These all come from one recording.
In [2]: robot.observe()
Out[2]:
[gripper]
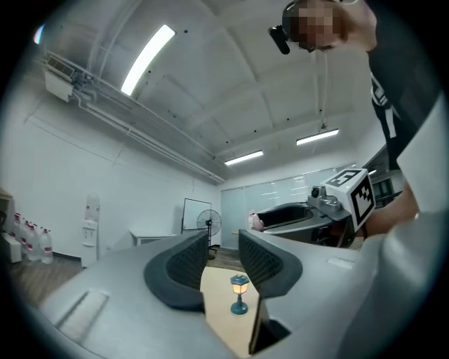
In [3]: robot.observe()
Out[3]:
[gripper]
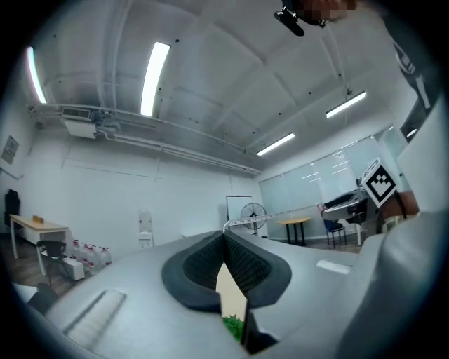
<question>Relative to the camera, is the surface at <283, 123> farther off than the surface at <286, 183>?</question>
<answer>nope</answer>
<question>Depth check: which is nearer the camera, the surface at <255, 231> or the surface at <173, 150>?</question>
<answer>the surface at <173, 150></answer>
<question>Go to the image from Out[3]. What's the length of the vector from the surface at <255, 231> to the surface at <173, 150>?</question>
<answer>10.9 ft</answer>
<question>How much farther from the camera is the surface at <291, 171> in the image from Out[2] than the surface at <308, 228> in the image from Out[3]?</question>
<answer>2.6 ft</answer>
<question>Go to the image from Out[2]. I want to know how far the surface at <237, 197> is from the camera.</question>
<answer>13.8 ft</answer>
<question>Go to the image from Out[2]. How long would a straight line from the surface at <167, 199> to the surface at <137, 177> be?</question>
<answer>3.3 ft</answer>
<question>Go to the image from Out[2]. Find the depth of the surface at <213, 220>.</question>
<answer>10.6 ft</answer>
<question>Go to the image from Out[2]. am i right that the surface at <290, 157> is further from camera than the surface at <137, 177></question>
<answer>yep</answer>
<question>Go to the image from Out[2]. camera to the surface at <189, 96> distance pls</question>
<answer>6.9 ft</answer>
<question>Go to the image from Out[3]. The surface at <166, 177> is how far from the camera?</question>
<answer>8.3 ft</answer>
